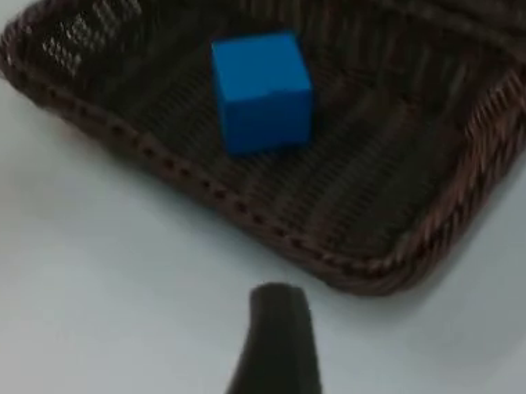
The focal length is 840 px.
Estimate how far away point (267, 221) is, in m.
0.407
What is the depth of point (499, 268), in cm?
44.7
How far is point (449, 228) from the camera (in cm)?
39.3
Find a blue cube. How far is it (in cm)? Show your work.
Location: (260, 75)
Edges: (256, 36), (272, 148)
Span in the image = √((272 − 256)² + (148 − 36)²) = 113 px
Real span ≈ 6.7 cm
Distance = focal length × real span / span in the image = 840 × 6.7 / 113 = 49.8 cm
